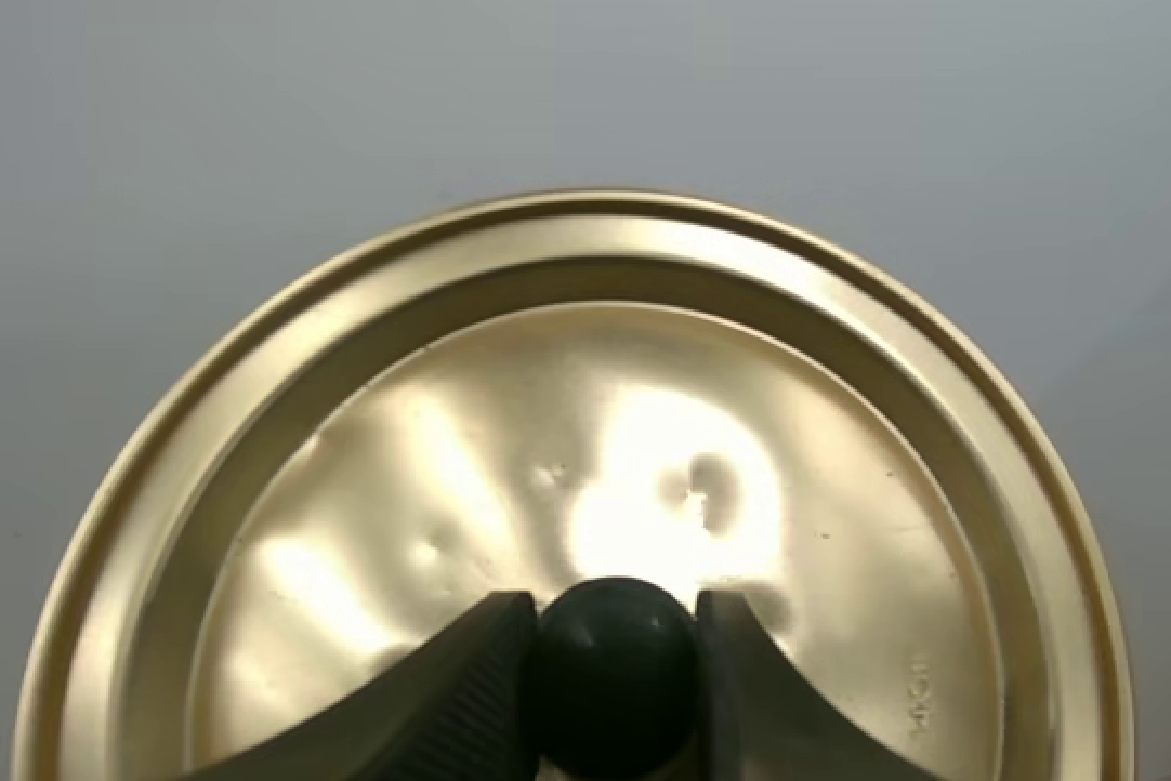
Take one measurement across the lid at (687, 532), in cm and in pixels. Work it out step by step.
True span ~ 15.9 cm
Edge pixels: (98, 492), (1100, 561)
Apparent span = sqrt((1100 - 98)**2 + (561 - 492)**2) = 1004 px
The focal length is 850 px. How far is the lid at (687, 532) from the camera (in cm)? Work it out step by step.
Depth = focal length * true span / apparent span = 850 * 15.9 / 1004 = 13.5 cm
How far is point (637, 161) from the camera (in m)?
0.37
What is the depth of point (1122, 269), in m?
0.49
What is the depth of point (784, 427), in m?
0.15
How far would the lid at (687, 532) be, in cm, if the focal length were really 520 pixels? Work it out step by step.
Depth = focal length * true span / apparent span = 520 * 15.9 / 1004 = 8.2 cm
